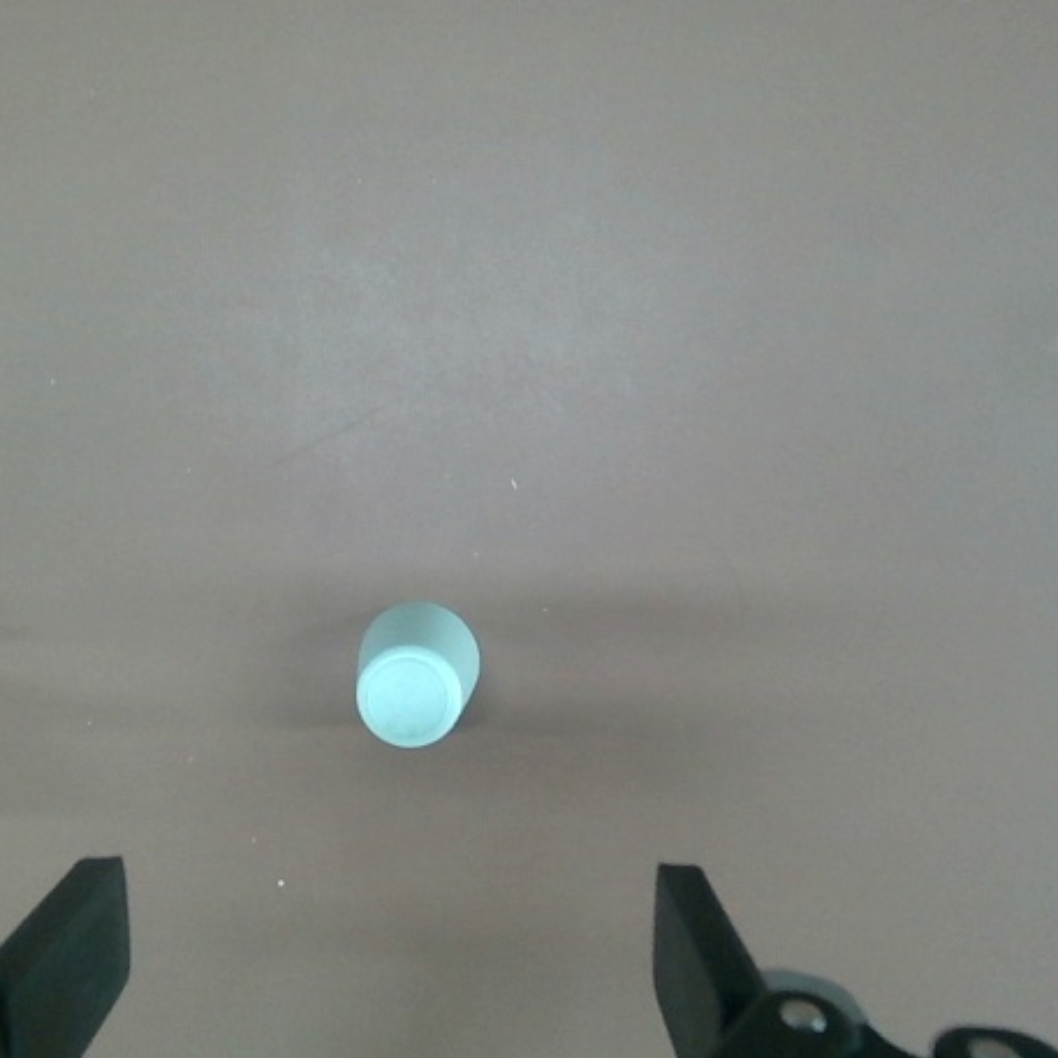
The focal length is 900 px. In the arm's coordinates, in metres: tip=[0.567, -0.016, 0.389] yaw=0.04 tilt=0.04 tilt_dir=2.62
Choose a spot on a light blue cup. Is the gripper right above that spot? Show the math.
Light blue cup: pixel (420, 654)
Spot straight below the gripper: (455, 594)
Offset right in the image ≈ -0.017 m
Offset up in the image ≈ -0.020 m
Image right, in the arm's axes = (cos(yaw), sin(yaw)) = (cos(0.04), sin(0.04)) = (0.999, 0.040)
Image up, in the arm's axes = (-sin(yaw), cos(yaw)) = (-0.040, 0.999)
Move = offset right × image right + offset up × image up = -0.017 × (0.999, 0.040) + (-0.020) × (-0.040, 0.999) = (-0.016, -0.021) m
Goal = tip + move = (0.567, -0.016) + (-0.016, -0.021) = (0.551, -0.037) m
Length of the move = √((-0.016)² + (-0.021)²) = 0.026 m
Lined up (within 0.02 m)? 0.026 ≥ 0.02, so no
